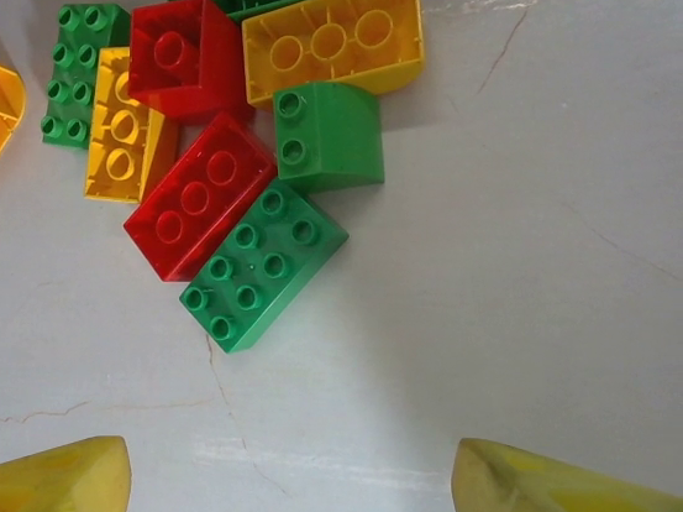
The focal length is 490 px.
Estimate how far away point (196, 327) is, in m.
0.215
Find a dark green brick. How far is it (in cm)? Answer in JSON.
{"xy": [92, 27], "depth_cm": 20.8}
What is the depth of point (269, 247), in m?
0.179
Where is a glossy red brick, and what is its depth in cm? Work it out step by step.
Position in the image: (217, 179)
Opposite edges: (149, 261), (255, 137)
Apparent size = √((255 − 149)² + (261 − 137)²) = 163 px
Physical size ≈ 6.5 cm
Distance = focal length × physical size ÷ apparent size = 490 × 6.5 ÷ 163 = 19.5 cm
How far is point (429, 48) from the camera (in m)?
0.176
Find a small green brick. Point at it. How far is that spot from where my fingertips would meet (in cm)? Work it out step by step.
Where the fingertips would meet: at (292, 462), depth ≈ 9.4 cm
Small green brick: at (283, 239), depth ≈ 17.7 cm
Forward = object depth − fingertip depth = 17.7 − 9.4 = 8.3 cm
Right of the fingertips ≈ -0.2 cm
Down from the fingertips ≈ -5.1 cm
Total distance = √(forward² + right² + down²) = √(8.3² + (-0.2)² + (-5.1)²) = 9.7 cm
